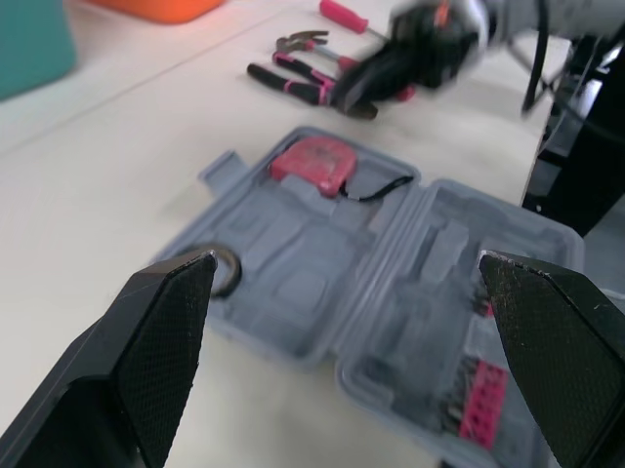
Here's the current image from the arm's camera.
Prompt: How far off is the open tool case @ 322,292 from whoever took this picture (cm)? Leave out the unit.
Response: 24.8

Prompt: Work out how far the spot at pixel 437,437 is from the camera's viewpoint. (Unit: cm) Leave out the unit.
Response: 18.4

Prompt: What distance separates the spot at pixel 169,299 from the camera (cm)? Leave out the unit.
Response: 7.1

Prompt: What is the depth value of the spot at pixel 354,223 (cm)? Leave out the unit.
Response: 29.2

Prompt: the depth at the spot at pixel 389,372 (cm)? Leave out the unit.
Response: 21.9

